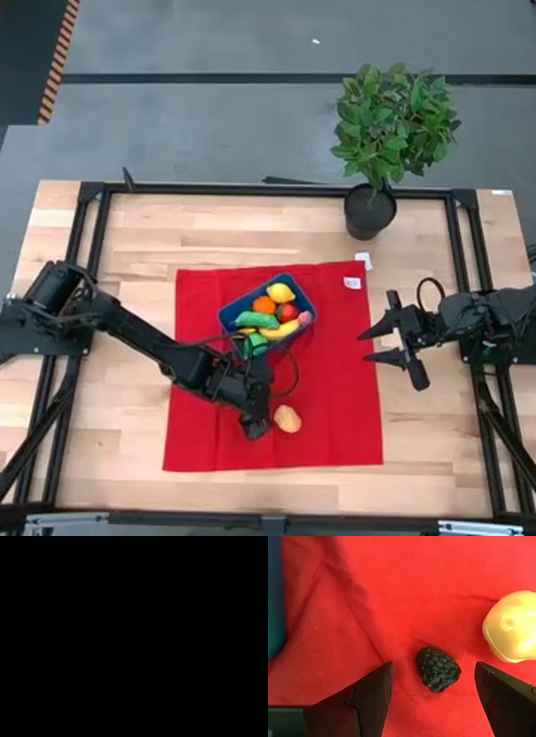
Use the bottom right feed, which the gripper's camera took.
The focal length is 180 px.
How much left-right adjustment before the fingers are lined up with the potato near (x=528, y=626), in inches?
2.2 in right or so.
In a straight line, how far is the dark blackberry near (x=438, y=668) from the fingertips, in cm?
Looks like 0.7 cm.
